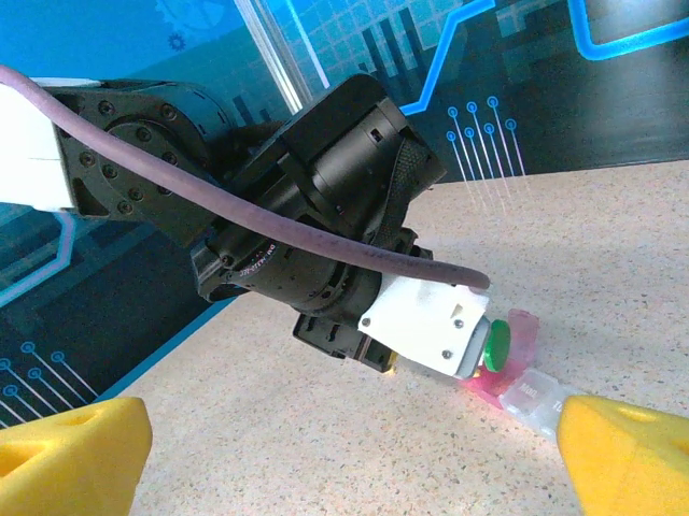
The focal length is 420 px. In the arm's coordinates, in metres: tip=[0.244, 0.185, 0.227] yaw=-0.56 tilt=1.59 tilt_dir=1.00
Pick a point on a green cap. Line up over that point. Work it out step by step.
Green cap: at (495, 346)
Where the gripper would land: below the picture
Offset right in the picture ≈ 0.045 m
Offset up in the picture ≈ 0.157 m
Picture right, in the arm's axes = (cos(yaw), sin(yaw)) = (cos(-0.56), sin(-0.56)) = (0.847, -0.531)
Picture up, in the arm's axes = (-sin(yaw), cos(yaw)) = (0.531, 0.847)
Move = offset right × picture right + offset up × picture up = 0.045 × (0.847, -0.531) + 0.157 × (0.531, 0.847) = (0.121, 0.109) m
Target = tip + move = (0.244, 0.185) + (0.121, 0.109) = (0.365, 0.294) m
Distance to move = √(0.121² + 0.109²) = 0.163 m
Already lined up (within 0.02 m)? 0.163 ≥ 0.02, so no
